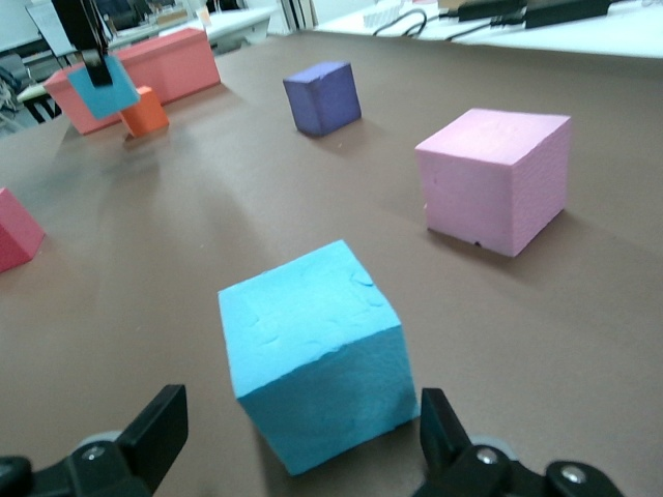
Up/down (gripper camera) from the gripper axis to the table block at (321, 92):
Up
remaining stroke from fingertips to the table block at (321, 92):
12.0 inches
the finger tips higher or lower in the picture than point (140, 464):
Higher
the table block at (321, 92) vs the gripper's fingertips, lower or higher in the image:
Higher
